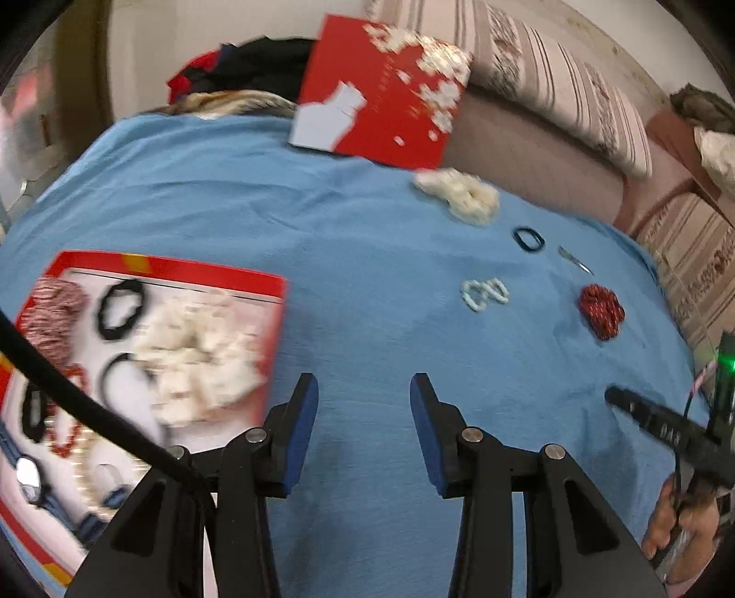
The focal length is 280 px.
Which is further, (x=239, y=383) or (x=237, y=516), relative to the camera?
(x=239, y=383)

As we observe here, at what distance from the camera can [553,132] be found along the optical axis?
1.306 ft

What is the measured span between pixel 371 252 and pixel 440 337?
97 mm

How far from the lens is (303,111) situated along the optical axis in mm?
334

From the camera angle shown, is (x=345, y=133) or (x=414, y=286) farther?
(x=345, y=133)

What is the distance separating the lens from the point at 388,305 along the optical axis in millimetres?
224

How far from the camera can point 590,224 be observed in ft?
1.607

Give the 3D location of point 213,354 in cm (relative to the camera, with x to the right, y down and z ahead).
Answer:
(-8.2, 2.5, 13.6)

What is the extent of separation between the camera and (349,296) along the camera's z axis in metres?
0.222

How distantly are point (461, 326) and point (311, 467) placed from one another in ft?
0.524

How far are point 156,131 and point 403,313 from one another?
0.529 m

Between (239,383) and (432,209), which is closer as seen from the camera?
(239,383)

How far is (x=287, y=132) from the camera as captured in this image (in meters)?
0.390

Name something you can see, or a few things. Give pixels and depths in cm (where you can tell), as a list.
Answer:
- striped sofa [550,88]
- red scrunchie [600,310]: 26.2 cm
- black hair tie [528,238]
- red-rimmed white tray [184,271]: 17.8 cm
- cream scrunchie [460,195]: 32.2 cm
- thin metal clip [575,261]: 35.3 cm

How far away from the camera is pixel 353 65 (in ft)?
0.962

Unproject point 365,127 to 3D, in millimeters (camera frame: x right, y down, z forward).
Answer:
(1, -264, 355)

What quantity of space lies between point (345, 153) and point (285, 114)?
169 millimetres

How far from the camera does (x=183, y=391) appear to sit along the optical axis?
11.5 cm
